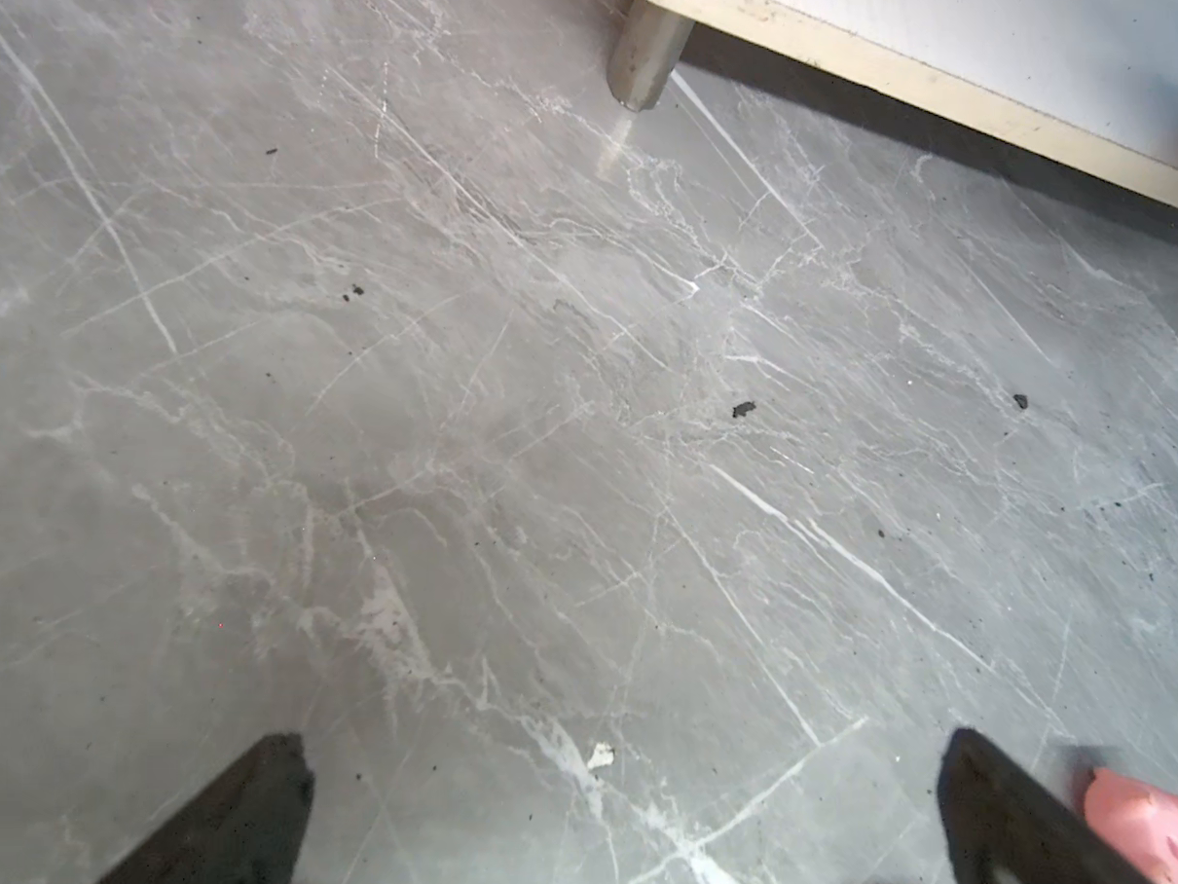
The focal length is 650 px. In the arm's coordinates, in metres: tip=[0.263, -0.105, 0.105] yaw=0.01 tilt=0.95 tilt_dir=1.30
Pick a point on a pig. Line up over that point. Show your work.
Pig: pixel (1142, 819)
Spot straight below the gripper: (490, 748)
Error right in the image ≈ 0.205 m
Error up in the image ≈ -0.023 m
Image right, in the arm's axes = (cos(yaw), sin(yaw)) = (cos(0.01), sin(0.01)) = (1.000, 0.010)
Image up, in the arm's axes = (-sin(yaw), cos(yaw)) = (-0.010, 1.000)
Move = error right × image right + error up × image up = 0.205 × (1.000, 0.010) + (-0.023) × (-0.010, 1.000) = (0.205, -0.021) m
Target = tip + move = (0.263, -0.105) + (0.205, -0.021) = (0.468, -0.126) m
Distance to move = √(0.205² + (-0.021)²) = 0.206 m
Lined up before the move (within 0.02 m)? 0.206 ≥ 0.02, so no
